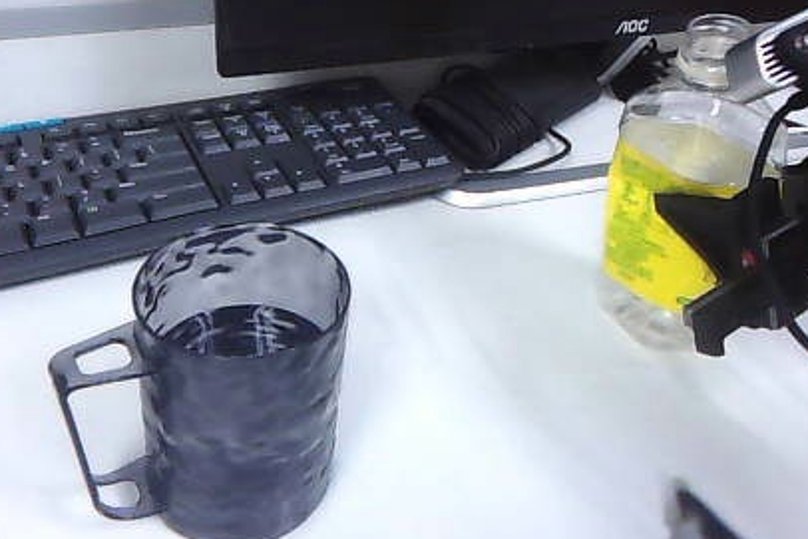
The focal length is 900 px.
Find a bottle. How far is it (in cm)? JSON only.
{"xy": [689, 138], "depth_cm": 41.0}
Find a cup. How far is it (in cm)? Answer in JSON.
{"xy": [223, 446], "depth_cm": 31.0}
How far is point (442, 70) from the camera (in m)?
0.64
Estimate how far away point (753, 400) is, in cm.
43.1
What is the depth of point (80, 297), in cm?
44.9
